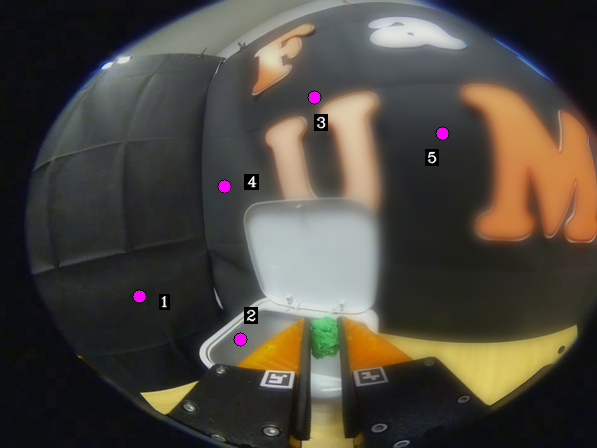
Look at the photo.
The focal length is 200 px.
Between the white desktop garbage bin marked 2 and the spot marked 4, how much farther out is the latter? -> 27.4 cm
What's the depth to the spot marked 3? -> 37.4 cm
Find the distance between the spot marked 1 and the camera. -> 56.3 cm
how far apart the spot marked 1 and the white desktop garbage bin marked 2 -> 63.6 cm
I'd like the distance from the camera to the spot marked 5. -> 24.8 cm
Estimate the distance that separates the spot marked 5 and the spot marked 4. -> 51.8 cm
